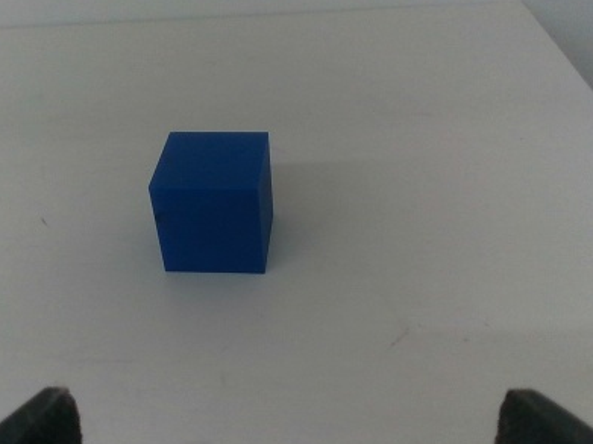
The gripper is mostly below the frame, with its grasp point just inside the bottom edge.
How long is a straight line from the fingertips to the blue cube at <211, 193>? Give it in cm. Answer in JSON. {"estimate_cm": 19.8}
